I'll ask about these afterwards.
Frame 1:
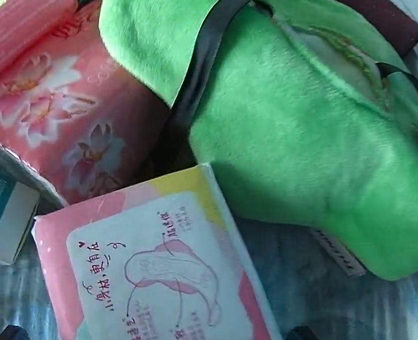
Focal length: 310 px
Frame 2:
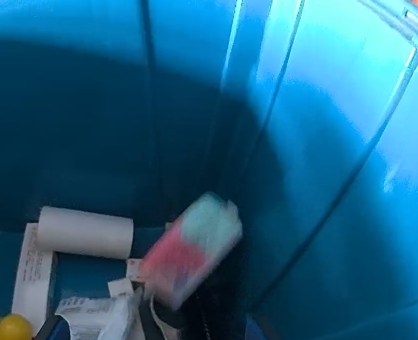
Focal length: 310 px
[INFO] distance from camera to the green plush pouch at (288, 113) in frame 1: 11 cm
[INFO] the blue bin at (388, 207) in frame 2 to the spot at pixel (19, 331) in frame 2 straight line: 26 cm
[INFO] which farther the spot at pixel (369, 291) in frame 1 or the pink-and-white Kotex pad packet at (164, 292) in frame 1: the spot at pixel (369, 291) in frame 1
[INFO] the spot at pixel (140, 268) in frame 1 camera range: 9 cm
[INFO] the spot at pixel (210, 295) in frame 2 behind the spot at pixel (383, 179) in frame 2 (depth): 14 cm
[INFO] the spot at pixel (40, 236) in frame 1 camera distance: 9 cm
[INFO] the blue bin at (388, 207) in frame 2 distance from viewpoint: 11 cm
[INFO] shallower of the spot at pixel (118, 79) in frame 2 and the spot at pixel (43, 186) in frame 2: the spot at pixel (118, 79) in frame 2
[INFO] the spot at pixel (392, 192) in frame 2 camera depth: 10 cm
